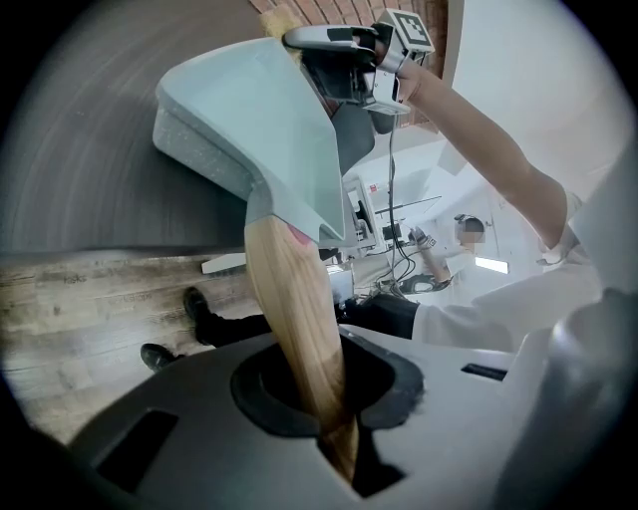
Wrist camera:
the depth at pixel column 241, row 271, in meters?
0.851 meters.

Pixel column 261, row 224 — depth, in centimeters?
6.6 centimeters.

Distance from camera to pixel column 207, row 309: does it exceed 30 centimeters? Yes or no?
Yes.

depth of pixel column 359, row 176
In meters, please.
1.136 meters.

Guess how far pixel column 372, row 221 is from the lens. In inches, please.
42.7 inches.

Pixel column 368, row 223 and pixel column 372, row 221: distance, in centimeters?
3.6 centimeters.

